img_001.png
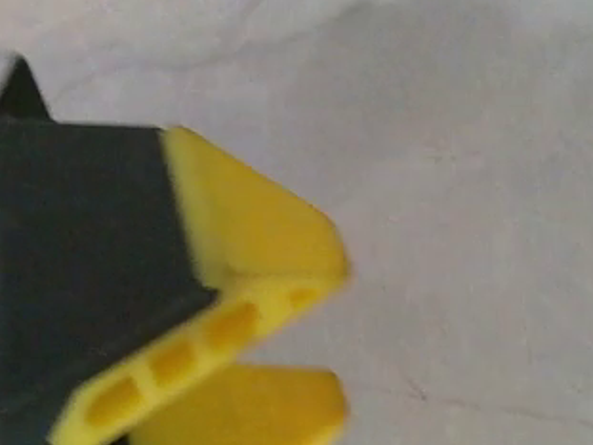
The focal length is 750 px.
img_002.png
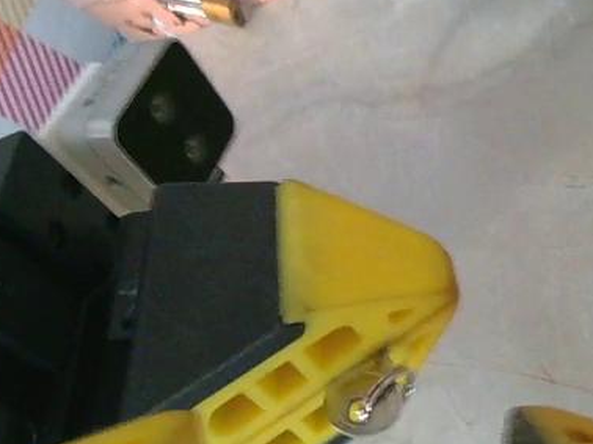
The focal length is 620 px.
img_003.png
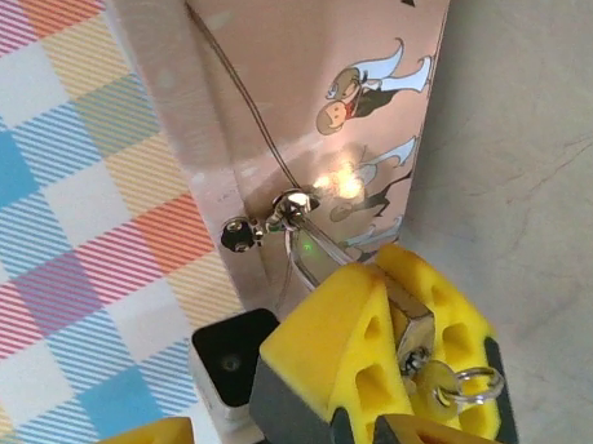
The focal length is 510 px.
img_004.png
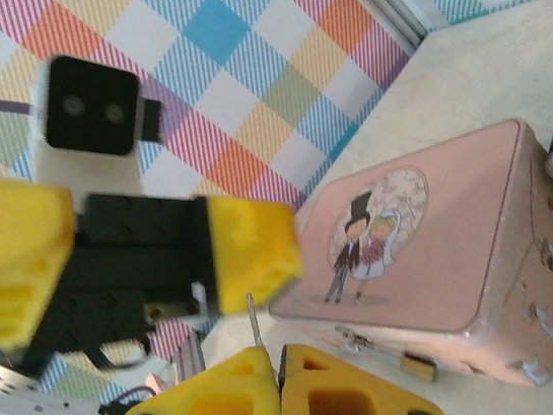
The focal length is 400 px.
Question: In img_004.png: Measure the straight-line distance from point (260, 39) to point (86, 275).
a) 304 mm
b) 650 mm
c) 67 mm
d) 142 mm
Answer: b

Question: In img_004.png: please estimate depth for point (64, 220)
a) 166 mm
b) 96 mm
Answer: b

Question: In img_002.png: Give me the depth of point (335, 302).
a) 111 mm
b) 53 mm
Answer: a

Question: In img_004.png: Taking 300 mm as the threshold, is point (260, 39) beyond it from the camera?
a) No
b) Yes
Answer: b

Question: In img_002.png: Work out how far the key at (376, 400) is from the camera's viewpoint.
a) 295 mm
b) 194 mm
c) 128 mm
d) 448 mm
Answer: c

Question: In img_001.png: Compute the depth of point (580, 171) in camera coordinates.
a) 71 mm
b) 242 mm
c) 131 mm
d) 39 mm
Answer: b

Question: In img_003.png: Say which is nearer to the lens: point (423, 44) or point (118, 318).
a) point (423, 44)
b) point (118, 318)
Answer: a

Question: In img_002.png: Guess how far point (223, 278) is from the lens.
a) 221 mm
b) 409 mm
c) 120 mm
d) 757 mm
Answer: c

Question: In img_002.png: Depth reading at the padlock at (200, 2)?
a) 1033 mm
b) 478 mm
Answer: b

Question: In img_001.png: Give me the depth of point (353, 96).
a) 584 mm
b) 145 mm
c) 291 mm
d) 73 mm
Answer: c

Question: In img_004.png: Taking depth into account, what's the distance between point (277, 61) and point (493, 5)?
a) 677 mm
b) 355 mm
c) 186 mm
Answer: b

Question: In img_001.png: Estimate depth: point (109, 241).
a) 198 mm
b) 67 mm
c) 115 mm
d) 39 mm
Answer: c

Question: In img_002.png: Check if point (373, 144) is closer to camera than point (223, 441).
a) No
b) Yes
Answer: a

